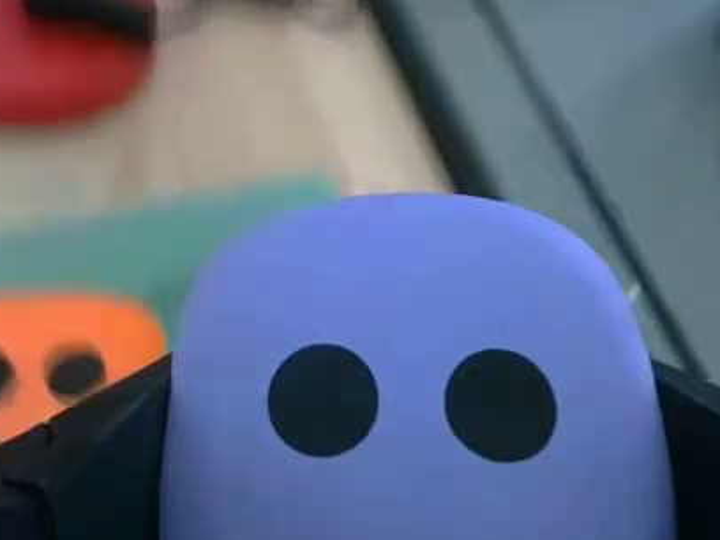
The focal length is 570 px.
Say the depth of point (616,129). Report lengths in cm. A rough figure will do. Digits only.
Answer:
178
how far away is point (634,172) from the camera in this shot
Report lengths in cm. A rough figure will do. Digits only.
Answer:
172
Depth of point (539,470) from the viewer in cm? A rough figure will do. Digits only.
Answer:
8
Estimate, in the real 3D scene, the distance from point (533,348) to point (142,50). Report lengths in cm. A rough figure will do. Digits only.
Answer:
29
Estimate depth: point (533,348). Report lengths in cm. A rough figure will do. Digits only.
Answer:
8
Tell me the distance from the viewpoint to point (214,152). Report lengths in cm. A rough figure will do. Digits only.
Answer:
32
